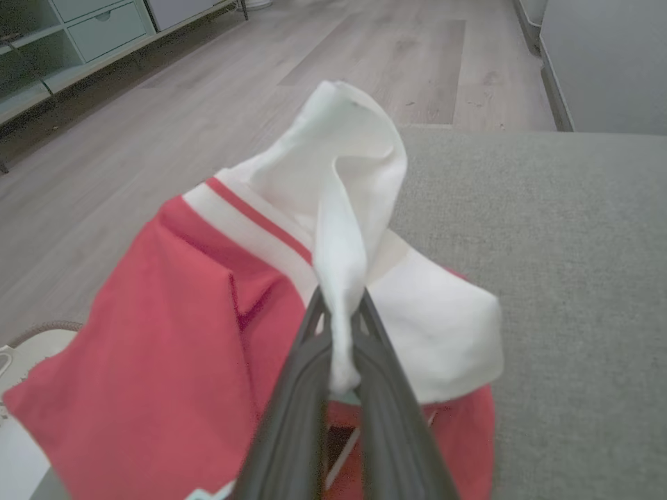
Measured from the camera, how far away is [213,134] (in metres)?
1.205

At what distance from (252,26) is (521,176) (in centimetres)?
254.1

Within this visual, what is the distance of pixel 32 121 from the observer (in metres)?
1.532

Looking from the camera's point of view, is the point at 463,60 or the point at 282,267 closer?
the point at 282,267

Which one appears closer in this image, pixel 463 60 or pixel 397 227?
pixel 397 227

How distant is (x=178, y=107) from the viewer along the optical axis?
4.640 ft

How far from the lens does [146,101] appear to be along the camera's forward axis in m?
1.523

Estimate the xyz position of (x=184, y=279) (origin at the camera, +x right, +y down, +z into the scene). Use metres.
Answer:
(-0.052, 0.010, 0.119)

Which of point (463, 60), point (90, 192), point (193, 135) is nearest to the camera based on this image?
point (90, 192)

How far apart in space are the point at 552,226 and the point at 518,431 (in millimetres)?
121

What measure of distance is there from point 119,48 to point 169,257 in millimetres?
1897

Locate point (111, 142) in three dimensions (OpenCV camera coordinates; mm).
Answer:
(-818, -396, 1265)

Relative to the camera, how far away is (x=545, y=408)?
125 millimetres

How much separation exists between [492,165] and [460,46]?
159.6 centimetres

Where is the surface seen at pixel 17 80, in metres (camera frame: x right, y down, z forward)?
(-1.227, -0.660, 1.304)

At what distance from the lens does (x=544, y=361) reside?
0.137 metres

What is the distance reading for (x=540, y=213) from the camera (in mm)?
200

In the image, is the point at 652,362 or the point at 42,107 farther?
the point at 42,107

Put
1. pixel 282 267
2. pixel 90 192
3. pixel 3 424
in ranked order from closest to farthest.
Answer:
pixel 282 267 → pixel 3 424 → pixel 90 192

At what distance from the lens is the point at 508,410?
0.415 feet

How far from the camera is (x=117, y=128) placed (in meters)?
1.348

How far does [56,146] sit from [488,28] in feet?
6.494

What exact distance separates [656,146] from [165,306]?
340mm
